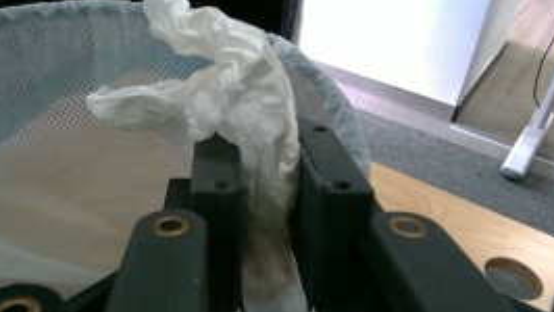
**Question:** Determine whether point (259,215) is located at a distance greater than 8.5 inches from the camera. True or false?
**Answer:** False

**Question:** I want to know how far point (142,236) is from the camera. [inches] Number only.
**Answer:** 2.6

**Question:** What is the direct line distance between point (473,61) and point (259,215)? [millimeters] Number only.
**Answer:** 1843

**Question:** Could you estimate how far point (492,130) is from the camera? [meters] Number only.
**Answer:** 1.800

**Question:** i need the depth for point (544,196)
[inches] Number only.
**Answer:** 62.5

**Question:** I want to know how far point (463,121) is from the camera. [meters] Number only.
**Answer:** 1.843

